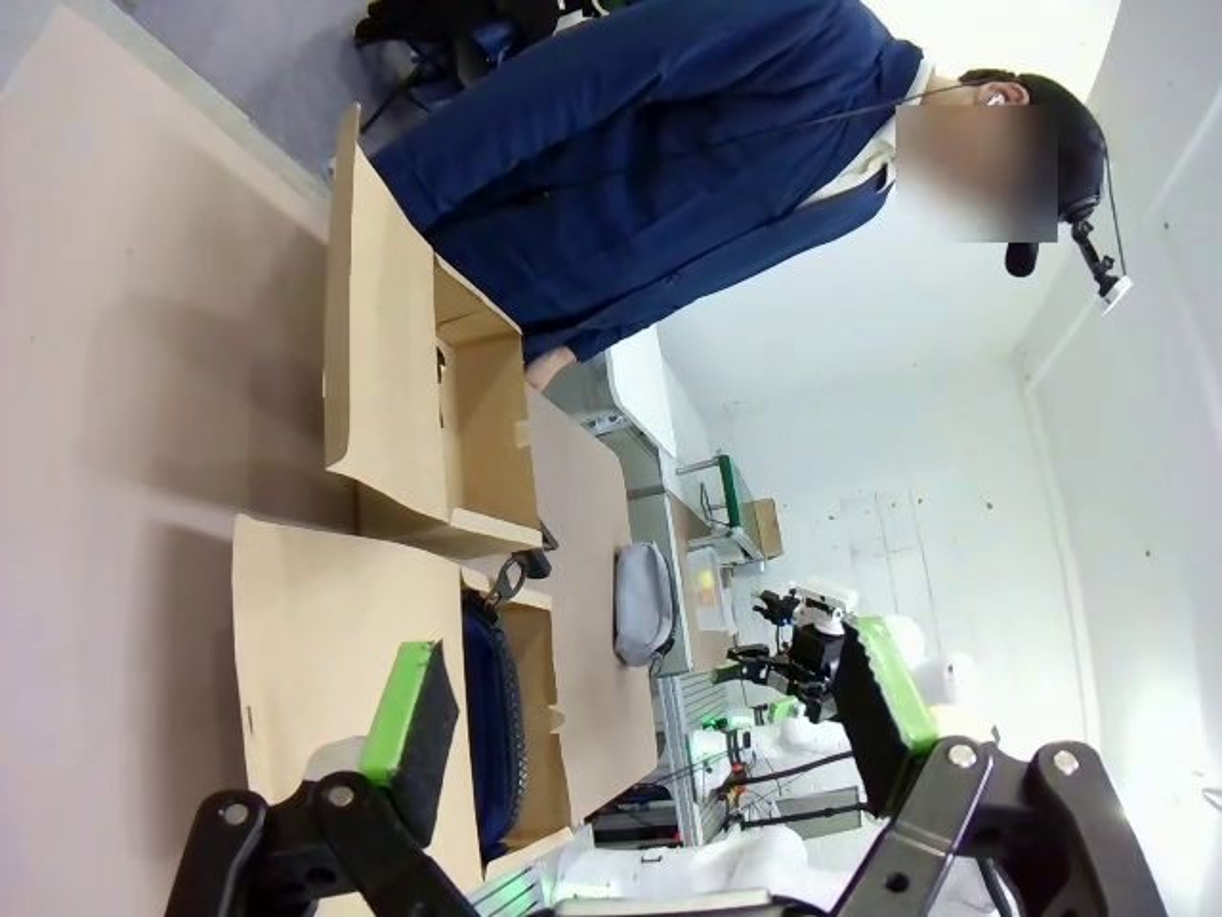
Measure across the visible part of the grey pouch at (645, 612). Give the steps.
Actual span ~ 20.9 cm
Edges: (645, 543), (645, 663)
Span in the image = 663 - 543 = 120 px
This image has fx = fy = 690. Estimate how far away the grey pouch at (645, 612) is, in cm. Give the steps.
Depth = focal length * actual span / span in the image = 690 * 20.9 / 120 = 120.2 cm
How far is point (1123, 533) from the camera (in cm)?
270.3
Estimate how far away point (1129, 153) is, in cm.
216.4
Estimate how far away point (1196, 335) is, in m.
2.032
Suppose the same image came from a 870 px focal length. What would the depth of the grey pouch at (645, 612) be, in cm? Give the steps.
Depth = focal length * actual span / span in the image = 870 * 20.9 / 120 = 151.5 cm
